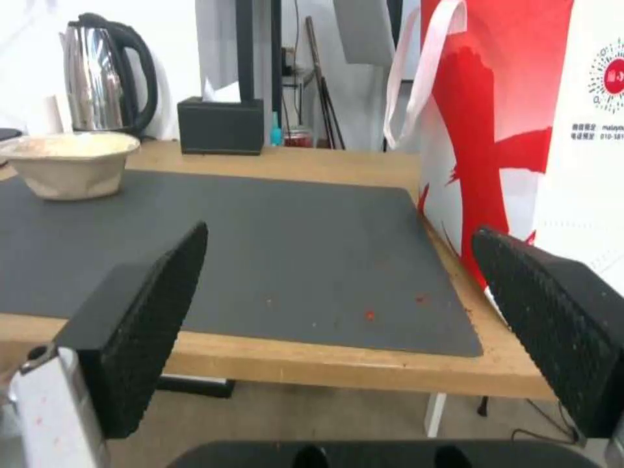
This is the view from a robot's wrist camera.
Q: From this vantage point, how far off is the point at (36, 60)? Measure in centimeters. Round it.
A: 86 centimeters.
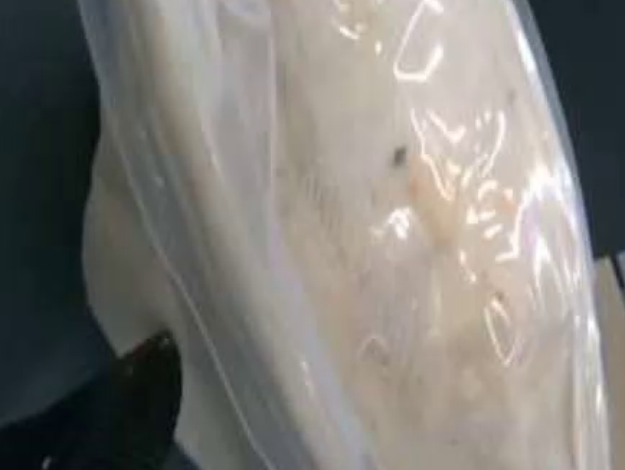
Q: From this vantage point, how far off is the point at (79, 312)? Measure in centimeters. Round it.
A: 14 centimeters.
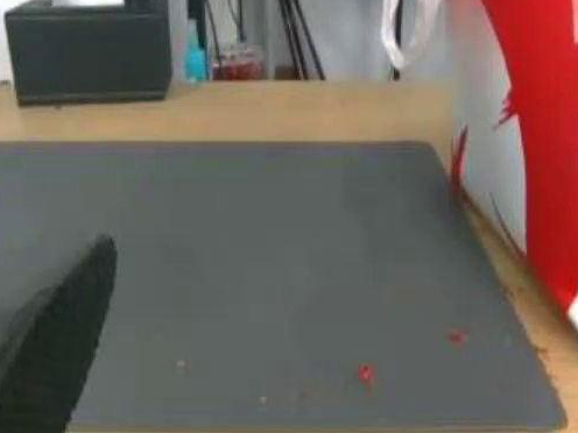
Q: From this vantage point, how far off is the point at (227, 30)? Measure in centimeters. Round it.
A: 219 centimeters.
